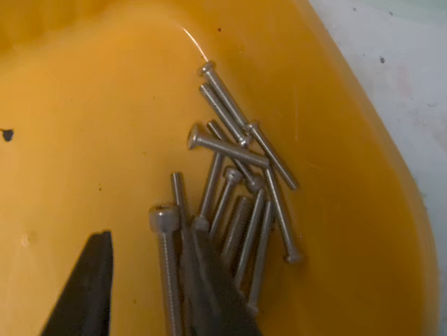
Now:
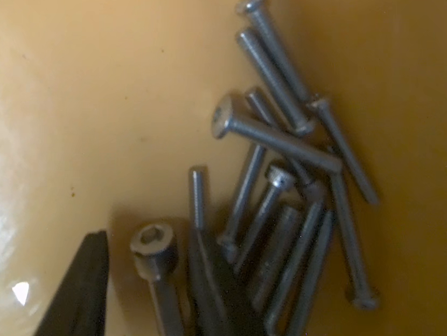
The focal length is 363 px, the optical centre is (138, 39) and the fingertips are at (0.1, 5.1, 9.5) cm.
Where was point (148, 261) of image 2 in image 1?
[158, 222]
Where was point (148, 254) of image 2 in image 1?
[158, 216]
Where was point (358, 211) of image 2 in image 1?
[285, 193]
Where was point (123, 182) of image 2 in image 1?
[132, 180]
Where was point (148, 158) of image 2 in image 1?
[147, 164]
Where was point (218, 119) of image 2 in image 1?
[190, 138]
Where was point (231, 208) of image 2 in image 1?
[203, 195]
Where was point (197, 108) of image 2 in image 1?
[177, 132]
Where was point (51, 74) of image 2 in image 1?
[88, 111]
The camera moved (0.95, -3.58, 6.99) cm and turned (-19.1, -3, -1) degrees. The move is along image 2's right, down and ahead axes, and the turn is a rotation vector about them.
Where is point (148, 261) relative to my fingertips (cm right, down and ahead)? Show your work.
Match in image 1: (158, 222)
Lens distortion: small
With the camera's turn undone = (158, 222) rotated by (19.1, 3, 1) degrees = (172, 89)
Shift in y = 89 - 261 = -172 px
Pixels from centre = 89 - 39 = 50 px
Depth = (focal length * move down - pixels from centre * move ahead) / shift = (363 * (-3.58) - 50 * 6.99) / (-172) = (-1299.54 - 349.5) / (-172) = -1649.04 / (-172) = 9.6 cm
Right of the camera: about 0.3 cm
Down from the camera: about 5.5 cm
From the fingertips = (right, down, depth) - fingertips = (0.3, 5.5, 9.6) - (0.1, 5.1, 9.5) = (0.2, 0.4, 0.1) cm
Between the fingers? yes
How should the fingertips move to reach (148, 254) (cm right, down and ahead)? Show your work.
Match in image 1: (158, 216)
Lens distortion: small
With the camera's turn undone = (158, 216) rotated by (19.1, 3, 1) degrees = (173, 84)
Shift in y = 84 - 254 = -170 px
Pixels from centre = 84 - 39 = 45 px
Depth = (focal length * move down - pixels from centre * move ahead) / shift = (363 * (-3.58) - 45 * 6.99) / (-170) = (-1299.54 - 314.55) / (-170) = -1614.09 / (-170) = 9.5 cm
Right of the camera: about 0.3 cm
Down from the camera: about 5.2 cm
From the fingertips = (right, down, depth) - fingertips = (0.3, 5.2, 9.5) - (0.1, 5.1, 9.5) = (0.2, 0.1, 0.0) cm
Between the fingers? yes
